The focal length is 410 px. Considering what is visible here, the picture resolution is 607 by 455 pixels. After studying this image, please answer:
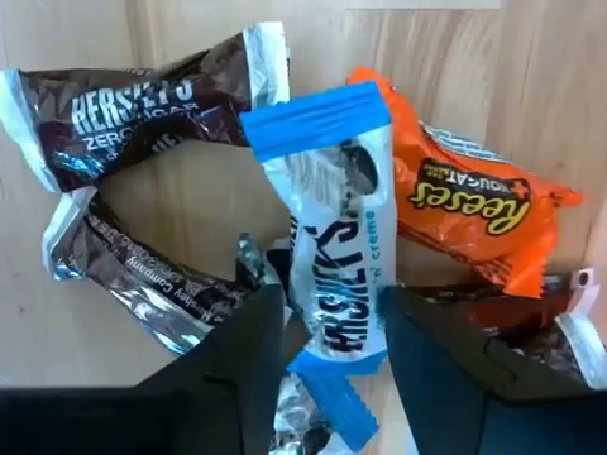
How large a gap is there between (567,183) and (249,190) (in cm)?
10.2

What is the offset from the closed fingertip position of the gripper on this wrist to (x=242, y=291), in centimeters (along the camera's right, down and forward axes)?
(-2.6, -0.2, 0.6)

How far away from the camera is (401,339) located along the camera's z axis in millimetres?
92

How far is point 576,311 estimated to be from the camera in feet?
0.469

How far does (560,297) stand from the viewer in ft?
0.456

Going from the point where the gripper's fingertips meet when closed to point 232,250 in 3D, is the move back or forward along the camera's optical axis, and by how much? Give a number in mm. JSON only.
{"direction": "forward", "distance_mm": 19}

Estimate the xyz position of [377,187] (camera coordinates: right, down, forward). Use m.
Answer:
(0.016, -0.009, 0.091)

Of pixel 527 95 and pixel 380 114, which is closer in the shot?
pixel 380 114

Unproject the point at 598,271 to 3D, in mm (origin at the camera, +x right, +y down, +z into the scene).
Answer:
(103, 15, 143)

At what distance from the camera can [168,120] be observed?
0.102 meters

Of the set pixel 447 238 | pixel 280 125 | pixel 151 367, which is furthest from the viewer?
pixel 151 367

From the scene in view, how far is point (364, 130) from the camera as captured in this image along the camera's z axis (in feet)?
0.281

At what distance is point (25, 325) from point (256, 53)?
11.3 centimetres

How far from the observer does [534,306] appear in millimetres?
135

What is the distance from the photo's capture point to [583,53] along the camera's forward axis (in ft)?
0.395

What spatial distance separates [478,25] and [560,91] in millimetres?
33

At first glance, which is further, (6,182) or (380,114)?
(6,182)

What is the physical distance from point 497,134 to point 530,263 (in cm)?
4.0

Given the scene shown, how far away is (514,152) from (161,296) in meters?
0.114

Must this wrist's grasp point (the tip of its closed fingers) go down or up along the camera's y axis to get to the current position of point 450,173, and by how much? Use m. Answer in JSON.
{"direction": "up", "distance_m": 0.034}

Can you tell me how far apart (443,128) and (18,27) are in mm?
120

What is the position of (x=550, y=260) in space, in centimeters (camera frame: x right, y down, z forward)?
(8.5, 1.2, 14.1)

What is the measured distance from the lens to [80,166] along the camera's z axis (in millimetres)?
107

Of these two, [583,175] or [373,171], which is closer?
[373,171]

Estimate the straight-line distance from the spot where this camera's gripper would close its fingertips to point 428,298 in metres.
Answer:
0.038

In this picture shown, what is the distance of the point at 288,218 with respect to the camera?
12.7cm

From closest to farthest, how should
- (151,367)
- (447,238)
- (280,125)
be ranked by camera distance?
(280,125), (447,238), (151,367)
